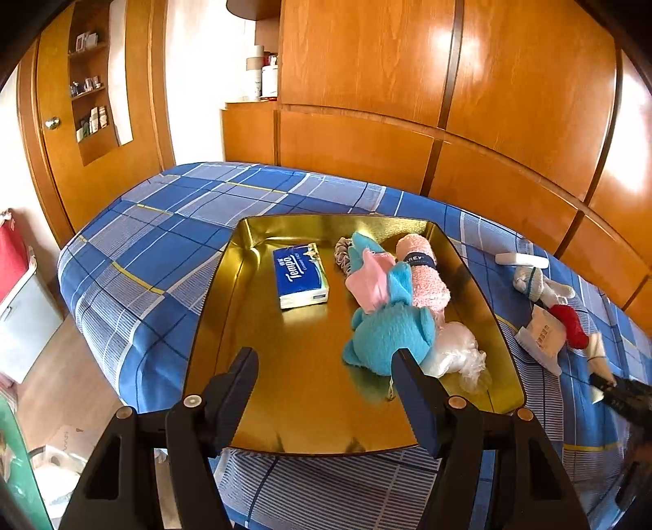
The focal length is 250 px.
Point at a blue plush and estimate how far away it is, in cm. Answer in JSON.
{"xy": [386, 334], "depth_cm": 19.0}
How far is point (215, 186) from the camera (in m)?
0.497
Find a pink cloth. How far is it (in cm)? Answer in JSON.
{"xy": [373, 279], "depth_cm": 22.6}
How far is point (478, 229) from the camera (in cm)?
42.3
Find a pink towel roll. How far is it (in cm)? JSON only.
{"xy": [426, 272], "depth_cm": 25.9}
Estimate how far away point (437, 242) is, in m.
0.315
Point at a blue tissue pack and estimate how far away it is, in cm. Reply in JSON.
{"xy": [301, 275], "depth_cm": 26.3}
